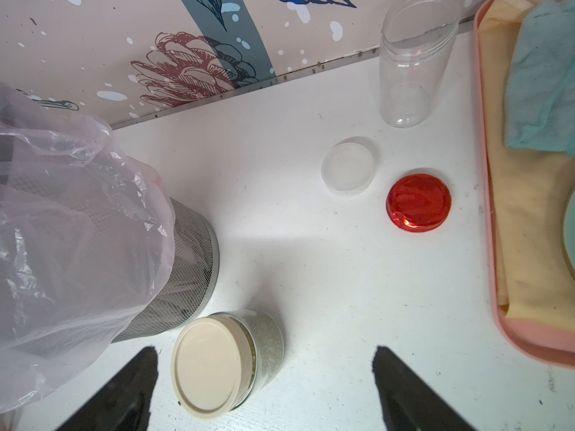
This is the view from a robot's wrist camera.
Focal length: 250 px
Forward distance along the gripper's axis, fingertips to the empty jar seen at (410, 72), in millimetres? 211
the shiny red lid less than 500 mm from the end effector fingertips
(yes/no) yes
By how much, and which way, is the beige-lid jar seen at (213, 367) off to the side of the gripper, in millimetres? 46 left
To point the jaws dead-on at the empty jar seen at (410, 72), how much should they move horizontally and vertically in the end effector's frame, in millimetres? 140 right / 98 up
Along the approach direction, how far must the gripper still advance to reach the beige-lid jar seen at (213, 367), in millimetres? 83
